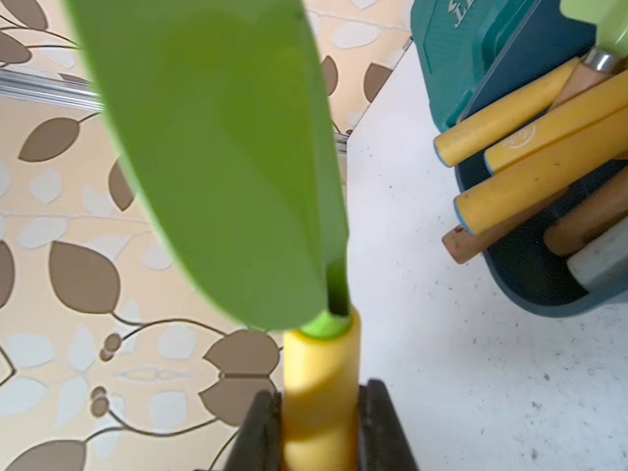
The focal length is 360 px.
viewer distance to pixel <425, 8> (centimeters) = 36.2
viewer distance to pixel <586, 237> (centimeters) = 21.9
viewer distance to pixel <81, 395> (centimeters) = 60.7
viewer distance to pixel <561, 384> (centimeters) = 25.8
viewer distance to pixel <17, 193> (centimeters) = 65.6
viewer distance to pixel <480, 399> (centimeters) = 33.4
